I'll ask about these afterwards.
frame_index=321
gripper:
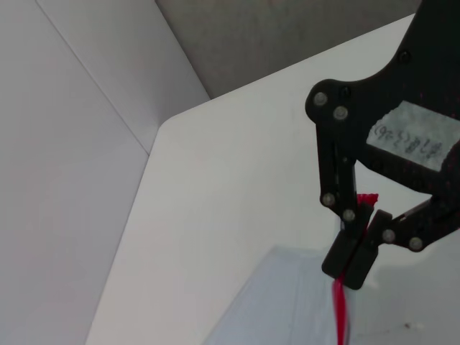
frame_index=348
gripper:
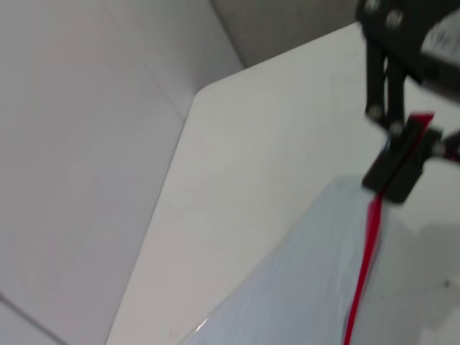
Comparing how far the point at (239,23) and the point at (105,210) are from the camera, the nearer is the point at (105,210).
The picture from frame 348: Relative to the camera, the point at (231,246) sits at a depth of 0.39 m.
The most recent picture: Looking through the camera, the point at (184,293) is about 0.39 m away.
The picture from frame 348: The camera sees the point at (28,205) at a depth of 0.37 m.
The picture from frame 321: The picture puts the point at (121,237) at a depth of 0.48 m.
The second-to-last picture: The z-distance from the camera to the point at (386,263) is 0.29 m.
